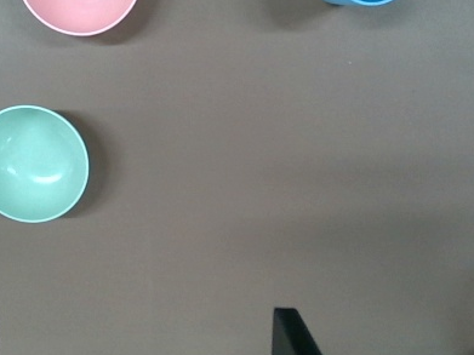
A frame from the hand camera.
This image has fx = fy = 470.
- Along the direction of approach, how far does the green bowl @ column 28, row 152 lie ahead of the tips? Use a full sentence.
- The fingertips would come level with the green bowl @ column 28, row 152 after a forward move of 41.9 cm.
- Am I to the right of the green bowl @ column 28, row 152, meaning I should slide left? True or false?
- True
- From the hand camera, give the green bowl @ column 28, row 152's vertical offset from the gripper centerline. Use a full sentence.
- The TCP, moving up or down in the tool frame to center on the green bowl @ column 28, row 152, needs to go 0.6 cm up.
